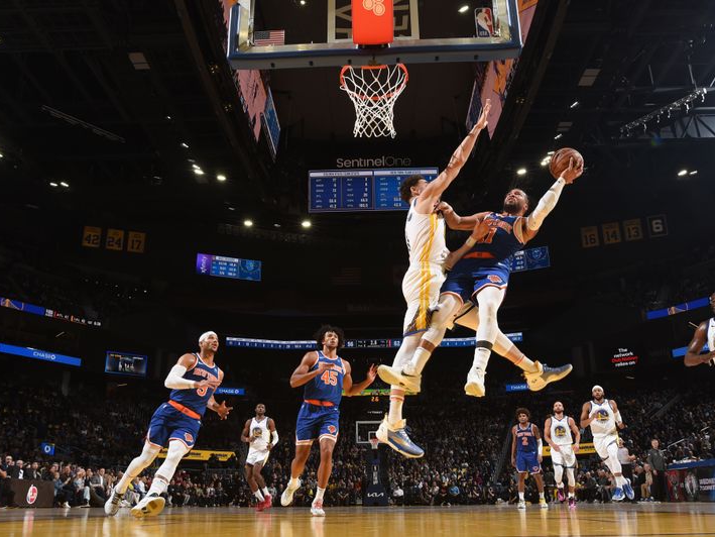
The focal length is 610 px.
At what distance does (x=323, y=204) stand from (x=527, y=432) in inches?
332

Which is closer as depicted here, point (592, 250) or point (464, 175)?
point (464, 175)

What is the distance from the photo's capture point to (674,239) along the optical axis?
26917 millimetres

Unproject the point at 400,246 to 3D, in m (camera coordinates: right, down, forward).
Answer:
(2.19, -1.09, 30.52)

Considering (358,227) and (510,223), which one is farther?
(358,227)

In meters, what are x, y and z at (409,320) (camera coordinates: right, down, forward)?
(0.48, 0.47, 5.53)

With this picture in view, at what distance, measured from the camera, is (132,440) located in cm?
2628

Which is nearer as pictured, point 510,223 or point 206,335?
point 510,223

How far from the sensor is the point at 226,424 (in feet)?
99.0

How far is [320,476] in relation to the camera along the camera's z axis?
26.9ft

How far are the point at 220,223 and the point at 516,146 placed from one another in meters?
15.8

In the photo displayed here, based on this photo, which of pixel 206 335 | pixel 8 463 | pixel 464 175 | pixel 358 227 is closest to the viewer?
pixel 206 335

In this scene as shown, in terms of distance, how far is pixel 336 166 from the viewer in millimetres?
22818

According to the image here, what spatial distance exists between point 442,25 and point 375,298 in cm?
1827

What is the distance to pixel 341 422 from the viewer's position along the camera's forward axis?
3055 centimetres

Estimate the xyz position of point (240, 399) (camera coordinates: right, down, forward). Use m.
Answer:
(-6.12, 6.84, 31.76)

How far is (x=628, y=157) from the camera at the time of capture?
2147cm

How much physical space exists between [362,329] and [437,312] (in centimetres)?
2708

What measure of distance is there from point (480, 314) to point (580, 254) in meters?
25.5

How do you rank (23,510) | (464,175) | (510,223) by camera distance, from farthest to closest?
(464,175) > (23,510) > (510,223)

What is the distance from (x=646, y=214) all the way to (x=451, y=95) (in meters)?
13.2

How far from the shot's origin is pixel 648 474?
1662 centimetres

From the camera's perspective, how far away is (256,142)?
16.2 m
